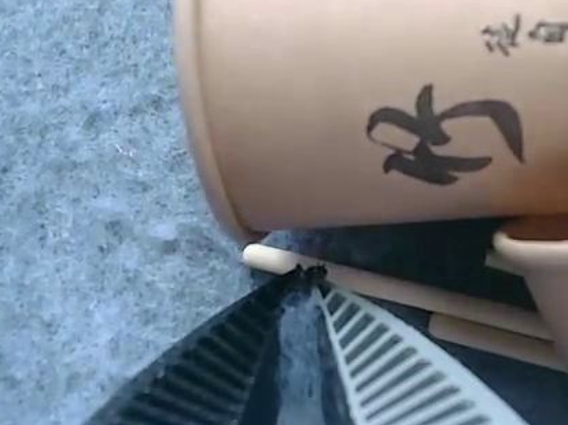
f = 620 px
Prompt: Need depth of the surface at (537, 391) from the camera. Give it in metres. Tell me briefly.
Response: Depth: 0.125m.

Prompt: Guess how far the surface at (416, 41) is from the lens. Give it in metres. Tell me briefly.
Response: Close to 0.077m.

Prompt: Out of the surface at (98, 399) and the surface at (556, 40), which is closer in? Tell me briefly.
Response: Closer: the surface at (556, 40)

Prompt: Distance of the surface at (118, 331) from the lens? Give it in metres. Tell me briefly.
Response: Close to 0.150m.

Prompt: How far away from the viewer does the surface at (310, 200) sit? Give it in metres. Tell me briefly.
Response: The camera is 0.093m from the surface at (310, 200).

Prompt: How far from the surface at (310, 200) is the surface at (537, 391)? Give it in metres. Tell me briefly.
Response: About 0.070m.

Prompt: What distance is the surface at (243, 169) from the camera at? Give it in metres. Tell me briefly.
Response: About 0.089m.

